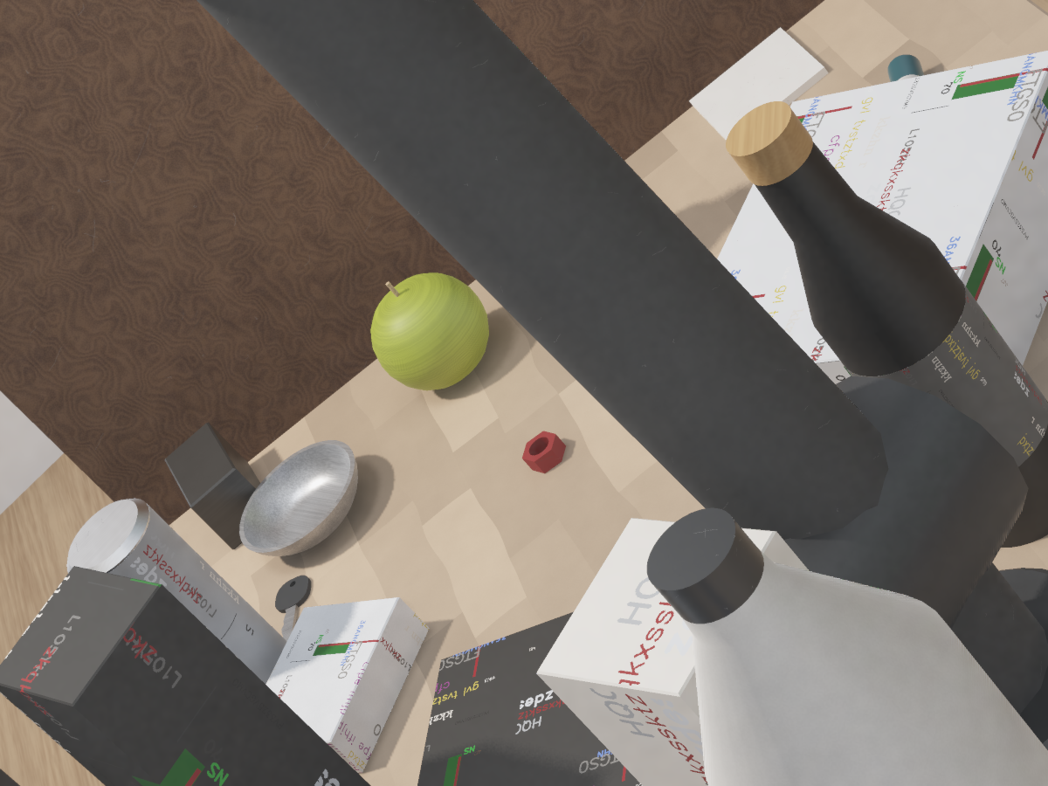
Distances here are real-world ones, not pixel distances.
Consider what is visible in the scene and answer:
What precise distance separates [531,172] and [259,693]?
0.371m

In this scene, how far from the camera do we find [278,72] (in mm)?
904

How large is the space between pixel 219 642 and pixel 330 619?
206mm

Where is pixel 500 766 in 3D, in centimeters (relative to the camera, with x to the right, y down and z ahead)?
(-1.1, 17.2, 123.7)

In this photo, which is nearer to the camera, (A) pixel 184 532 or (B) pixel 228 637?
(B) pixel 228 637

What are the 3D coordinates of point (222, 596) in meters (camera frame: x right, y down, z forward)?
(-0.155, 0.105, 1.378)

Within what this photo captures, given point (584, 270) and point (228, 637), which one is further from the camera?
point (228, 637)

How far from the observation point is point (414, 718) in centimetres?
133.3

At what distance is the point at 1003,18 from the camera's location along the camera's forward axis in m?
1.445

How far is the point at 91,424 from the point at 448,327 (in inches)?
11.26

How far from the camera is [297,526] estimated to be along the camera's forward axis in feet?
4.956

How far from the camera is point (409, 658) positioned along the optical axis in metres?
1.362

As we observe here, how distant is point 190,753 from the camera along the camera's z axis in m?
1.175

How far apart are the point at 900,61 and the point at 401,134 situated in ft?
1.964

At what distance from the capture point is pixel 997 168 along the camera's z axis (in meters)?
1.250

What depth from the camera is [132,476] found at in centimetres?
167.6

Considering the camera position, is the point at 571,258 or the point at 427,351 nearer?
the point at 571,258
